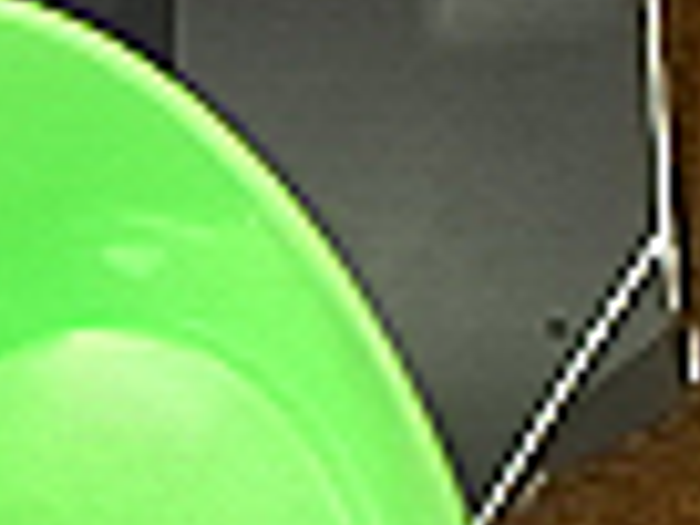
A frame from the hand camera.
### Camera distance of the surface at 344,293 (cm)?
13.2

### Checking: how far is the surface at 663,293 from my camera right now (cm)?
39.6

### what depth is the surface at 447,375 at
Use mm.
416

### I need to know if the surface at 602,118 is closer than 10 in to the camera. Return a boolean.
False

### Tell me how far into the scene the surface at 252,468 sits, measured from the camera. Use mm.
162

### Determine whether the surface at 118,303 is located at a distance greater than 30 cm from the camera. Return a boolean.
False

